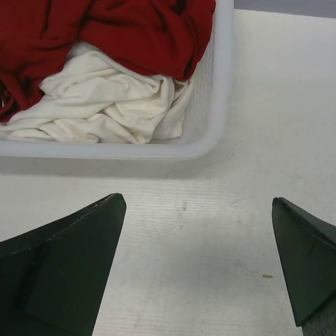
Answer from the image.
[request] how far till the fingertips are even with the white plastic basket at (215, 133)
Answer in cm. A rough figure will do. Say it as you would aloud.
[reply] Ten centimetres.
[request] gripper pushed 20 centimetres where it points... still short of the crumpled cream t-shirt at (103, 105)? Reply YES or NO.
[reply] NO.
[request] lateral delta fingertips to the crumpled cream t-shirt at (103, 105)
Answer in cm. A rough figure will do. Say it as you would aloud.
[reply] Left by ten centimetres.
